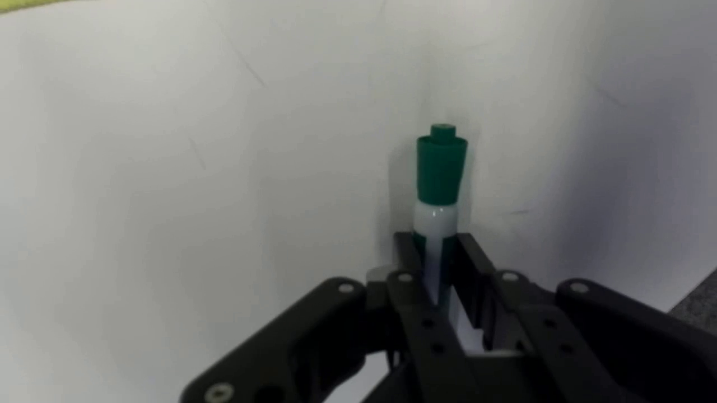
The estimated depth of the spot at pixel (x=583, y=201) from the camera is 0.194 m.
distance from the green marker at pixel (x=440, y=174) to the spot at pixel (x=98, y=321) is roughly 0.185 m
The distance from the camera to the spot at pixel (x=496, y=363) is 0.093 m.
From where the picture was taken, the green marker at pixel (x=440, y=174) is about 0.154 m away.
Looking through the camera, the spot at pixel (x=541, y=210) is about 0.195 m away.
